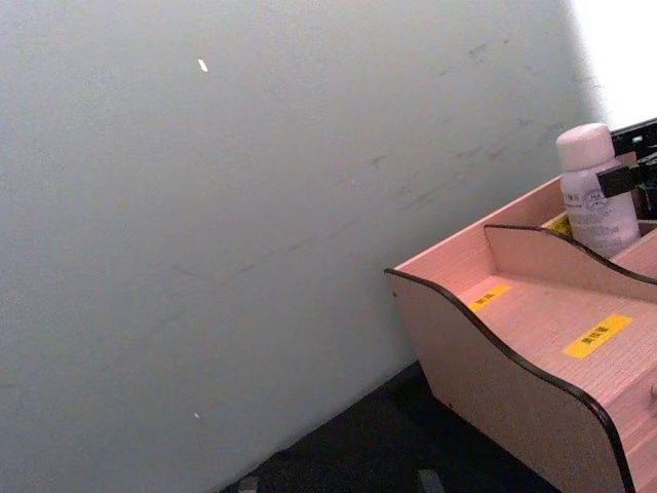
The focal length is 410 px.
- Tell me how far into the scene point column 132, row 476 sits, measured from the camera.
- roughly 43.4 cm
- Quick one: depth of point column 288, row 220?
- roughly 45.2 cm
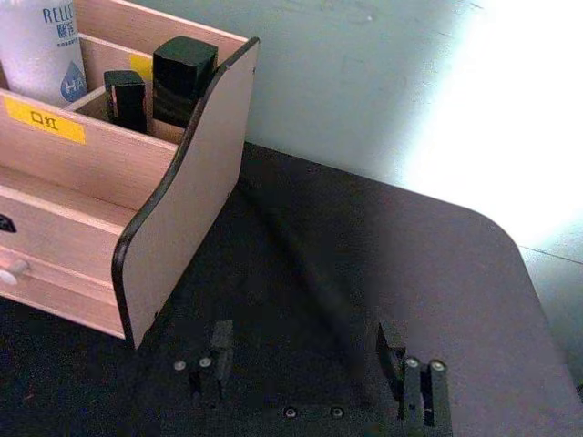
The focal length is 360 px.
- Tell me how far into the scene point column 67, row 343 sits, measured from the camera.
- roughly 21.6 cm
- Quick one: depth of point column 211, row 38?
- roughly 26.7 cm
